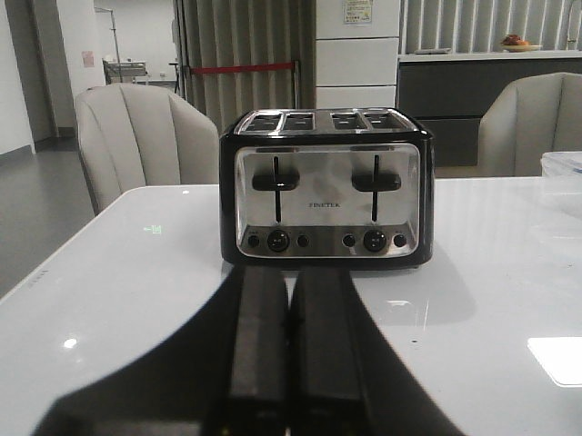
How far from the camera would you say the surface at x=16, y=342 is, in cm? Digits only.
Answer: 44.4
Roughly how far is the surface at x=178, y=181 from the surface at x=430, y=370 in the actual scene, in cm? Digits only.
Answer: 140.3
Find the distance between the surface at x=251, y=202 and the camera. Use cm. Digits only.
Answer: 53.4
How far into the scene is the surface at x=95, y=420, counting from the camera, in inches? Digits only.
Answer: 2.4
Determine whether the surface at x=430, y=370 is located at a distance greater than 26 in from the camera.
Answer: No.
